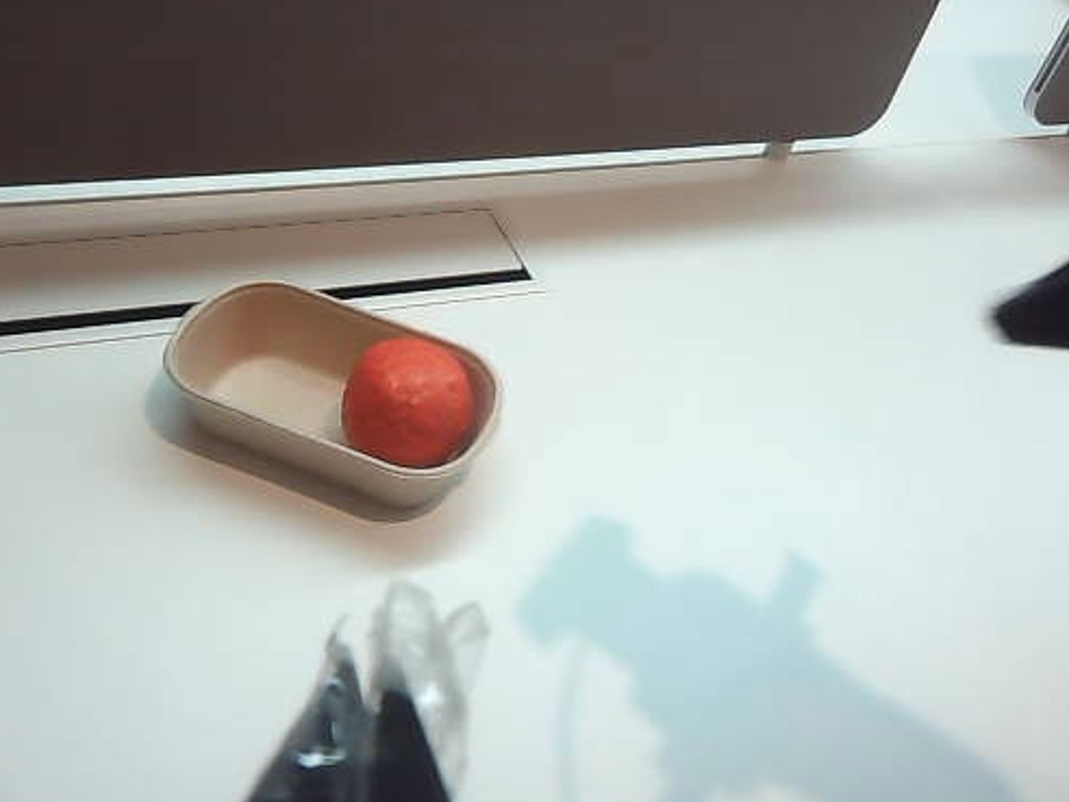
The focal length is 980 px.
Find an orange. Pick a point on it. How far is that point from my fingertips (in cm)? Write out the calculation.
Where the fingertips would meet: pixel (363, 702), depth ~ 9.5 cm
Orange: pixel (409, 401), depth ~ 52.1 cm
Forward = object depth - fingertip depth = 52.1 - 9.5 = 42.6 cm
Right of the fingertips ~ -1.7 cm
Down from the fingertips ~ 1.2 cm
Distance = sqrt(forward**2 + right**2 + down**2) = sqrt(42.6**2 + (-1.7)**2 + 1.2**2) = 42.7 cm
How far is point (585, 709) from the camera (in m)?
0.468
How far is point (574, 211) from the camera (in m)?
0.808
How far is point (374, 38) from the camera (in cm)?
68.4
